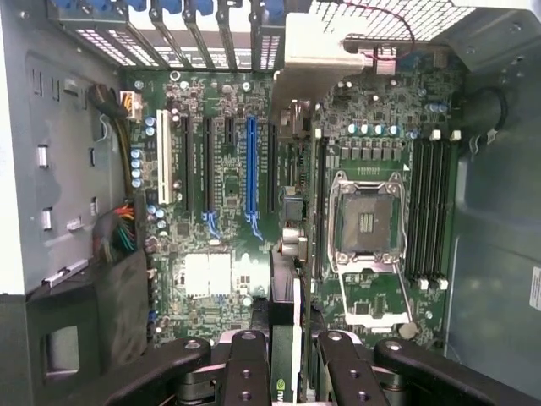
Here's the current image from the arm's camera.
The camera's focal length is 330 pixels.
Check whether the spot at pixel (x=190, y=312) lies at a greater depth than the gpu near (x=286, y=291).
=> Yes
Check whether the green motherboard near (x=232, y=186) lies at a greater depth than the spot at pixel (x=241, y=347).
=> Yes
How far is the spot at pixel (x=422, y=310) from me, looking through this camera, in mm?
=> 351 mm
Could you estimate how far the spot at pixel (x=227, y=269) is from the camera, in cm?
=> 33 cm
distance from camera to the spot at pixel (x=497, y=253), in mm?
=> 277 mm
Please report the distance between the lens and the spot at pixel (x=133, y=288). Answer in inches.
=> 11 in
